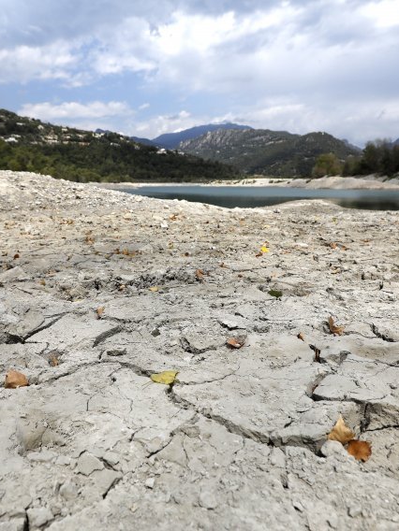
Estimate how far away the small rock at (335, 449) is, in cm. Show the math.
Opposite edges: (320, 451), (345, 449)
Real size ≈ 3.5 cm
Size in pixels = √((345 − 320)² + (451 − 449)²) = 25 px
Focal length ≈ 340 px
Distance = focal length × real size / size in pixels = 340 × 3.5 / 25 = 47.6 cm
